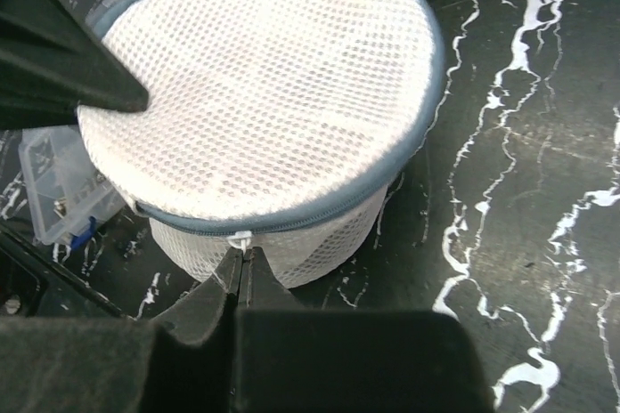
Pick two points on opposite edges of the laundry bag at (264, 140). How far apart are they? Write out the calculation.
Actual size: about 13.8 cm
Edge pixels: (84, 140), (422, 140)
Size in pixels = 422 - 84 = 338 px
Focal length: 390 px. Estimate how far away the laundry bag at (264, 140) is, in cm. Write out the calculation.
Depth = focal length * actual size / size in pixels = 390 * 13.8 / 338 = 15.9 cm
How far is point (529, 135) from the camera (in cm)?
22.7
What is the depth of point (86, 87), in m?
0.167
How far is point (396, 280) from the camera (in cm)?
23.8
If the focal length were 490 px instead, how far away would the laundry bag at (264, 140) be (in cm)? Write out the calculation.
Depth = focal length * actual size / size in pixels = 490 * 13.8 / 338 = 20.0 cm
